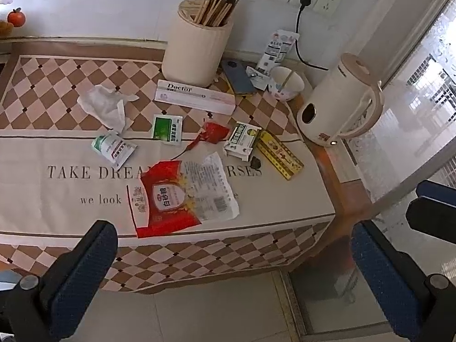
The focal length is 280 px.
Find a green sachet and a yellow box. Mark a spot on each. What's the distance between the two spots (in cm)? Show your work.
Green sachet: at (165, 129), depth ≈ 62.3 cm
Yellow box: at (279, 156), depth ≈ 66.0 cm
Gap in the image plane ≈ 27.5 cm
Depth gap = 66.0 - 62.3 = 3.7 cm
Straight-line distance = √(gap in the image plane² + depth gap²) = √(27.5² + 3.7²) = 27.7 cm
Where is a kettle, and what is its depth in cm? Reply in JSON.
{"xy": [341, 105], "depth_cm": 65.7}
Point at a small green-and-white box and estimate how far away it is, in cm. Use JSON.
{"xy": [241, 141], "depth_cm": 63.8}
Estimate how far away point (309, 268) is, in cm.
108.8
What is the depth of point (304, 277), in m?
1.111
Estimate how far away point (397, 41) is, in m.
0.709
